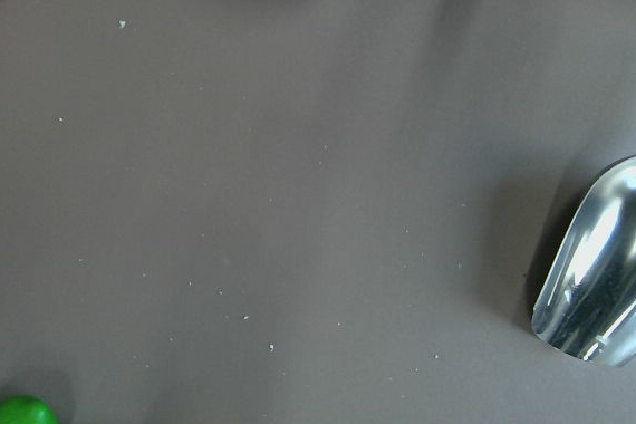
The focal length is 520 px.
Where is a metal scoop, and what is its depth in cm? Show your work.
Pixel: (596, 310)
Edge pixels: (595, 182), (595, 362)
Apparent size = 362 − 182 = 180 px
Real size ≈ 12.1 cm
Distance from the camera = focal length × real size / apparent size = 520 × 12.1 / 180 = 35.0 cm
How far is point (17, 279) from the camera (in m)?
0.363
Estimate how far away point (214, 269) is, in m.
0.363
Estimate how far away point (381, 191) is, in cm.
36.7
